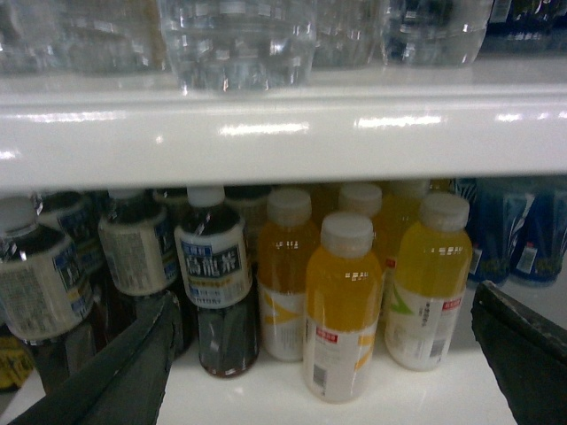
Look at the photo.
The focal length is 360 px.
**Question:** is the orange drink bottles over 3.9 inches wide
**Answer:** no

